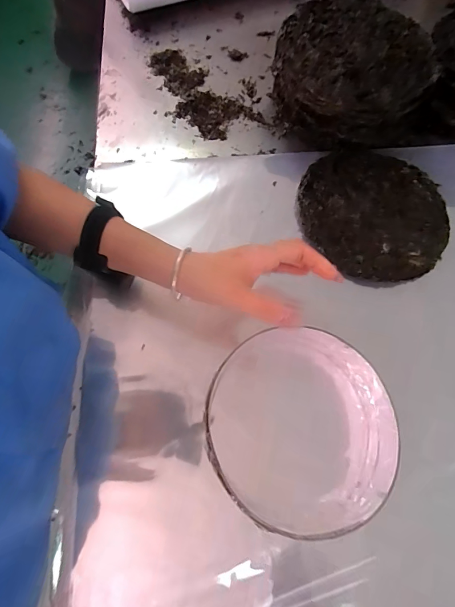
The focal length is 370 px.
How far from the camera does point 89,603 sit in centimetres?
38.3

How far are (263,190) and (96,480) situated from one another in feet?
1.257

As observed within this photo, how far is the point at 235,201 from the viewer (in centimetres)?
49.2

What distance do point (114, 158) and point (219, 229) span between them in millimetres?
189

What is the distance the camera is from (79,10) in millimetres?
990

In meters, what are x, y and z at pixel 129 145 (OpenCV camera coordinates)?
(-0.143, -0.235, 0.509)

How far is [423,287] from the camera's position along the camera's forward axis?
0.490m

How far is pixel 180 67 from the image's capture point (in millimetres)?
554

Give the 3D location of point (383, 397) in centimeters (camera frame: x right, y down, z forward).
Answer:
(15.1, 8.4, 39.4)

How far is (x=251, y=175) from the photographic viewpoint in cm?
49.4

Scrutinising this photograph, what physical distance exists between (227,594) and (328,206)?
0.416m

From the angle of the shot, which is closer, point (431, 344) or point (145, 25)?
point (431, 344)

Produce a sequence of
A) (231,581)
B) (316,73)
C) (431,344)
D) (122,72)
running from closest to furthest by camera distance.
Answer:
1. (231,581)
2. (316,73)
3. (431,344)
4. (122,72)

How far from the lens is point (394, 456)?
37.9cm

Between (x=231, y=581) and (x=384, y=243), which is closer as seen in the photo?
(x=231, y=581)

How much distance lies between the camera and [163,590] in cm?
39.1

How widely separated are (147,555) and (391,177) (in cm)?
51.8

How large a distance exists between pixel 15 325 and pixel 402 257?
0.437 meters

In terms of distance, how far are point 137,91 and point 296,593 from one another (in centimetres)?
64.1

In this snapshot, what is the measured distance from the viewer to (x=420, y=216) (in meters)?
0.489

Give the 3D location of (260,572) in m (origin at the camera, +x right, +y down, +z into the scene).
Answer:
(0.029, 0.236, 0.396)

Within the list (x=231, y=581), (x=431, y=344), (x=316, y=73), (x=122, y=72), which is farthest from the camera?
(x=122, y=72)

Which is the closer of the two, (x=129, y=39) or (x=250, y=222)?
(x=250, y=222)
